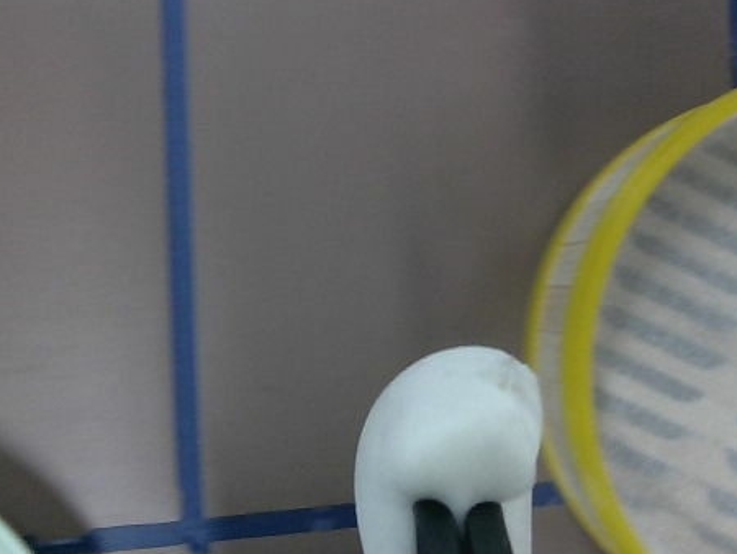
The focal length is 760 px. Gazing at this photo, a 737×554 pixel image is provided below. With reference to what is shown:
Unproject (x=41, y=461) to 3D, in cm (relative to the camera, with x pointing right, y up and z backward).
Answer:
(-13.4, -7.6, -31.6)

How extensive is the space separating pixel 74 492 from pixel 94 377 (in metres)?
0.05

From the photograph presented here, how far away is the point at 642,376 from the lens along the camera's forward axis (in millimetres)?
285

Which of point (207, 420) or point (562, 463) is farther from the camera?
point (207, 420)

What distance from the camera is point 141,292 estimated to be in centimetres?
32.0

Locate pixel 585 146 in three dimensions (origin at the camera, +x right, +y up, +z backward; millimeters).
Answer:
(95, 57, -329)

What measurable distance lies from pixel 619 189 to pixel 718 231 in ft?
0.15

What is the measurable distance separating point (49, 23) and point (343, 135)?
0.422 ft

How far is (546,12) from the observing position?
1.079 feet

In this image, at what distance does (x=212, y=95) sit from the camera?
1.056 feet

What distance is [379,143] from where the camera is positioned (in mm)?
325

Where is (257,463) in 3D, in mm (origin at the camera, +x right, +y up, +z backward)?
(-46, -78, -321)

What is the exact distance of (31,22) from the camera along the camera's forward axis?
0.32m

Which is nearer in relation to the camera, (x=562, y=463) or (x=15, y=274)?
(x=562, y=463)

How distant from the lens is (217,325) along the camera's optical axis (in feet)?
1.05

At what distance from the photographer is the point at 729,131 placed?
271 mm

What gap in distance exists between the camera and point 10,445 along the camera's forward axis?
0.32 meters

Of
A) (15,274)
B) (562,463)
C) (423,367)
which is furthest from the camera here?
(15,274)

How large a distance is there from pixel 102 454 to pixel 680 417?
9.13 inches

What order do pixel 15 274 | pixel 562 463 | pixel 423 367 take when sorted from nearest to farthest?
1. pixel 423 367
2. pixel 562 463
3. pixel 15 274

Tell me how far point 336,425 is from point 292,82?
0.480ft

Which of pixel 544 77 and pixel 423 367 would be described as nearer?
pixel 423 367

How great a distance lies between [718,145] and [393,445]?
17.9cm
